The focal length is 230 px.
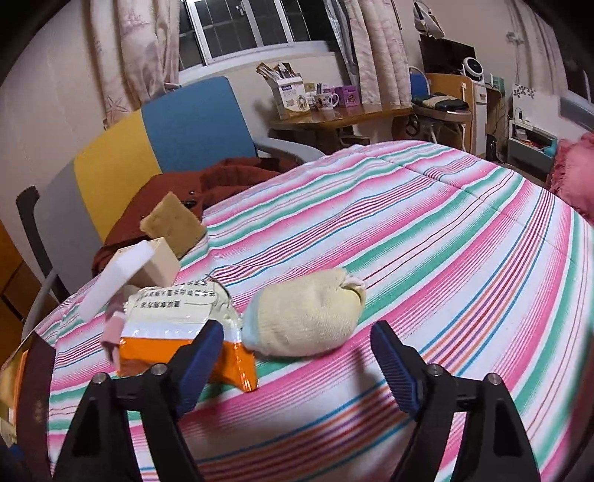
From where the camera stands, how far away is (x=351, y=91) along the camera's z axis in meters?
0.917

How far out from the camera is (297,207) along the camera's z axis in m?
0.292

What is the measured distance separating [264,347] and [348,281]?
0.065 m

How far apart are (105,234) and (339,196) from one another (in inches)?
35.97

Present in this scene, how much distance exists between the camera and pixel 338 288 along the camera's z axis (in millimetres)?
129

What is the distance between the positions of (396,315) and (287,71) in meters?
1.144

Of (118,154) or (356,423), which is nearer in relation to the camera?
(356,423)

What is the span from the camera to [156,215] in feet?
0.751

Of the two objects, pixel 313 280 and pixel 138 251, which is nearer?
pixel 313 280

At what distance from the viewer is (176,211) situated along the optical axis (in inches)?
9.69

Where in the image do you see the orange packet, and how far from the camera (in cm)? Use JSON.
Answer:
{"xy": [185, 333], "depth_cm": 12.7}

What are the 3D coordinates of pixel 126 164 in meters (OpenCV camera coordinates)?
(-0.640, -0.359, 0.628)

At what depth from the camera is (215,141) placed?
740 mm

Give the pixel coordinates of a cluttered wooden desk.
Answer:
(326,114)

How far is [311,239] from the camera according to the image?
0.769 ft

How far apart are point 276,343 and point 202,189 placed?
1.104 feet

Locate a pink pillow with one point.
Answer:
[575, 174]

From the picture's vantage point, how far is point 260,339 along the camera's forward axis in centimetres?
13.0

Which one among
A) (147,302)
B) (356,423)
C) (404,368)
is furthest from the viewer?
(147,302)

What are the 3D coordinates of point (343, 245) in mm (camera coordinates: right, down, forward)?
(45, -14, 216)

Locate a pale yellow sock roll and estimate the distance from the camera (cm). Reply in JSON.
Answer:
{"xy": [304, 314], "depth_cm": 12.4}
